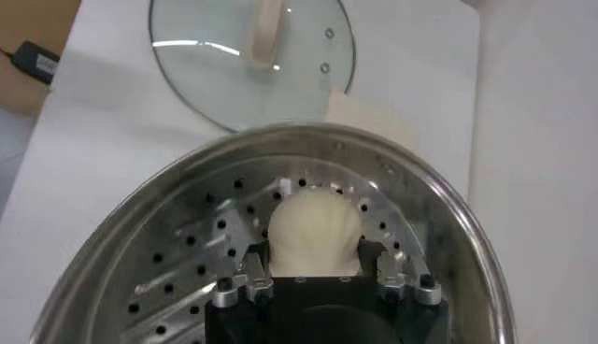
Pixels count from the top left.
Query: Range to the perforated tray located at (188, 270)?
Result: 226 mm
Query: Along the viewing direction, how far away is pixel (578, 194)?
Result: 370 mm
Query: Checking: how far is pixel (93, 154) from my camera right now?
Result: 354 mm
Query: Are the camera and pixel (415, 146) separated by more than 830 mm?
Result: no
